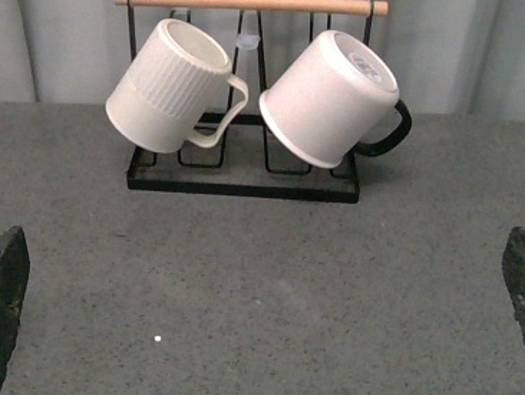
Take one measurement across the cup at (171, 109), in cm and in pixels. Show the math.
Physical size ≈ 11.4 cm
Edges: (145, 149), (216, 42)
Apparent size = √((216 - 145)² + (149 - 42)²) = 128 px
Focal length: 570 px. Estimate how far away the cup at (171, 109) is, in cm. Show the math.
Depth = focal length × physical size / apparent size = 570 × 11.4 / 128 = 50.8 cm
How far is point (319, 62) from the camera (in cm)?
46.5
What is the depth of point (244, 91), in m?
0.512
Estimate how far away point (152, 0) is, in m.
0.530
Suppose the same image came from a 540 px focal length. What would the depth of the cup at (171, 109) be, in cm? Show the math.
Depth = focal length × physical size / apparent size = 540 × 11.4 / 128 = 48.1 cm
